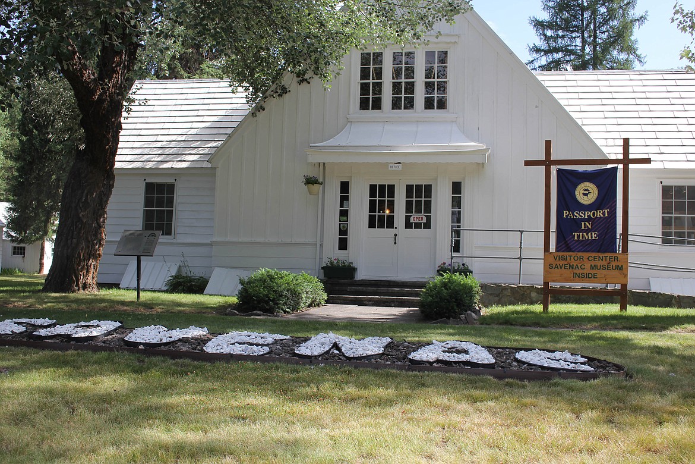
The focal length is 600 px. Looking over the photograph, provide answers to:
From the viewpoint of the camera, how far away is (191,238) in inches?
592

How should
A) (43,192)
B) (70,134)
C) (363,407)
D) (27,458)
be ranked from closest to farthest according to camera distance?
(27,458)
(363,407)
(70,134)
(43,192)

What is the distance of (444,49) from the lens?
45.4 ft

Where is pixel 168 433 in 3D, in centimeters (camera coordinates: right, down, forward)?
(-108, 121, 364)

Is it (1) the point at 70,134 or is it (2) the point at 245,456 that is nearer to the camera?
(2) the point at 245,456

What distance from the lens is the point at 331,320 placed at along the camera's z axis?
9.39 metres

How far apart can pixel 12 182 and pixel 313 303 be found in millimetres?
16462

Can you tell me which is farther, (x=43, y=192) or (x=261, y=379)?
(x=43, y=192)

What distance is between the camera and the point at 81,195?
39.2 feet

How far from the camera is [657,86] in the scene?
1518cm

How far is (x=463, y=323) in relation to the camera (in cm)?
960

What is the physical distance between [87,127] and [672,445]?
11.2 m

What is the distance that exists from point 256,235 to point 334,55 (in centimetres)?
448

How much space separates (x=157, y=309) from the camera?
403 inches

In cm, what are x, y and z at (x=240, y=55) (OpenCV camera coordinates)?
(-233, -382, 1310)

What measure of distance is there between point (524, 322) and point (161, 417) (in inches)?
261

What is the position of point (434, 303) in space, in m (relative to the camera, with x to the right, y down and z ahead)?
(1.44, 1.17, 9.98)

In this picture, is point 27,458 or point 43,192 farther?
point 43,192

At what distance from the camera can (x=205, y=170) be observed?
15.0 metres

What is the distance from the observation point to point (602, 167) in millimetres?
13281

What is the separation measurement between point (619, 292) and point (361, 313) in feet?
14.8

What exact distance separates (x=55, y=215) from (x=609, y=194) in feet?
73.9

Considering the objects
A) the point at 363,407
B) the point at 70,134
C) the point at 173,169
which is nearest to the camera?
the point at 363,407
